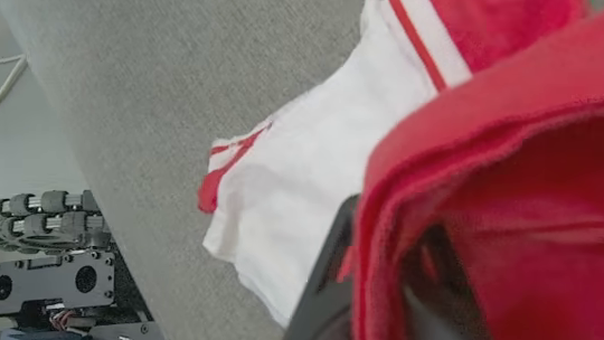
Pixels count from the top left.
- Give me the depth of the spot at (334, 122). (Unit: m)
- 0.197m
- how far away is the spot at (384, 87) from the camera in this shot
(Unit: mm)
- 188mm
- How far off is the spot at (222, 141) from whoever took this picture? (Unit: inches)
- 9.8in
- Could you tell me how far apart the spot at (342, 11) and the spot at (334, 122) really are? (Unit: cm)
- 6.0cm
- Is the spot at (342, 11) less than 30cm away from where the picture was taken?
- yes
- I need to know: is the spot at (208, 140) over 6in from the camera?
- yes
